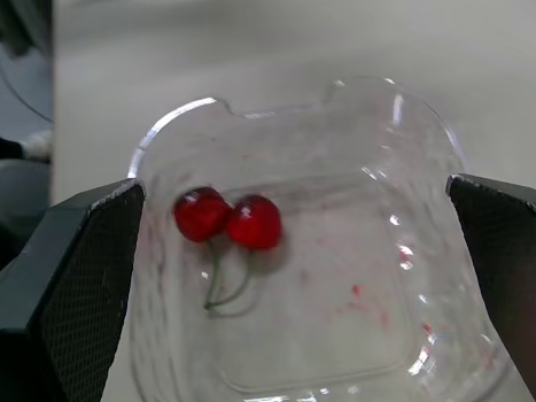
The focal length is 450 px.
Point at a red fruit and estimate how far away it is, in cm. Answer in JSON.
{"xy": [253, 226], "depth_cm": 24.5}
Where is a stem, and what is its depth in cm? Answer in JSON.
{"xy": [235, 295], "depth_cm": 24.9}
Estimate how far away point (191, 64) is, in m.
0.337
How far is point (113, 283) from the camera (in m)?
0.079
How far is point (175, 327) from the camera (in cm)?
24.3
